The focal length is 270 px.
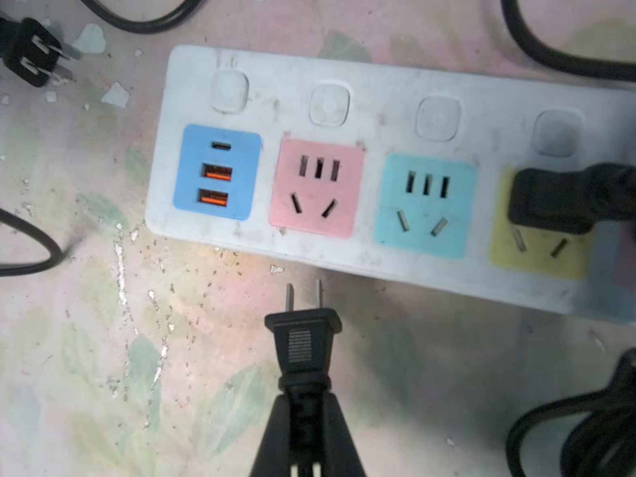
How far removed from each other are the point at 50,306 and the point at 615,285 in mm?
260

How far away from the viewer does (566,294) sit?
104 mm

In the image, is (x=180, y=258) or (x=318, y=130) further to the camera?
(x=180, y=258)

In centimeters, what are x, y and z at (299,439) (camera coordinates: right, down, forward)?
(-0.5, 4.9, 6.9)

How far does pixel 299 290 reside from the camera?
137 millimetres

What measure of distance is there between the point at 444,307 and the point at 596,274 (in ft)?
0.172

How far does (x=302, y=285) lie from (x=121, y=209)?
0.354ft

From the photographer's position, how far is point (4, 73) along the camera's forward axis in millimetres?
152

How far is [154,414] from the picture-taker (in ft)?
0.449

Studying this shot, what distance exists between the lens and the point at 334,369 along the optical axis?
0.135 m

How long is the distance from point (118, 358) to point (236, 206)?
10.9 centimetres

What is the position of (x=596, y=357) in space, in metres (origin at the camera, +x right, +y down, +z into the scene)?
(0.123, 0.050, 0.130)

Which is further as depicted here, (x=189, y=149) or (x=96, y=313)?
(x=96, y=313)

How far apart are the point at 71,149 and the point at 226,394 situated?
6.13 inches

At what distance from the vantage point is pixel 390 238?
0.353ft

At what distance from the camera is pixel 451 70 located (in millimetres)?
140

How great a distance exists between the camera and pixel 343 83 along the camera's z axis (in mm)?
111

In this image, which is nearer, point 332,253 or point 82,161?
point 332,253

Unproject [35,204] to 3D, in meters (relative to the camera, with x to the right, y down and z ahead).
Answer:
(-0.164, -0.018, 0.147)

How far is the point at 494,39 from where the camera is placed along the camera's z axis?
0.459 feet

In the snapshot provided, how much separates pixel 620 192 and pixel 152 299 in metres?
0.189
